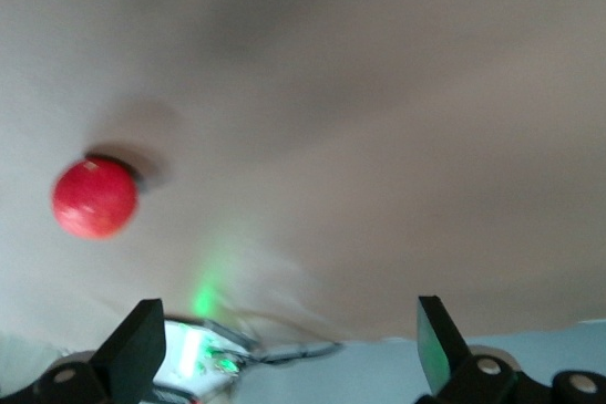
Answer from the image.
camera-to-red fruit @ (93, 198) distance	385 millimetres
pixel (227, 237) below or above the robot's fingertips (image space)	above
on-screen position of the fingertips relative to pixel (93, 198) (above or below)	below
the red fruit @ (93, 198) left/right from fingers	191 millimetres left
